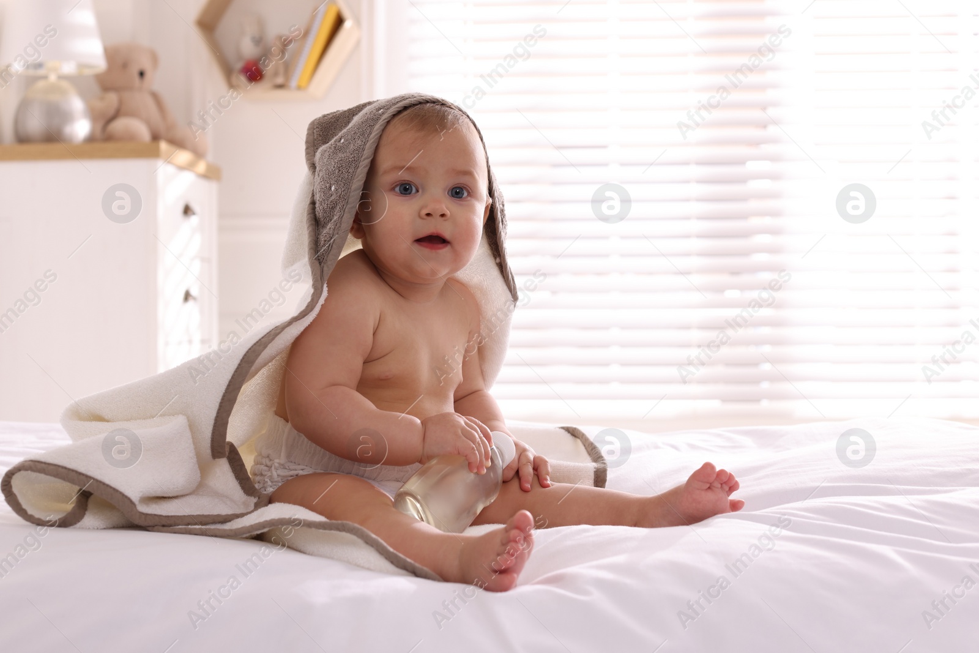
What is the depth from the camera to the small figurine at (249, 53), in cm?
257.0
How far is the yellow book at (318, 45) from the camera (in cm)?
250.6
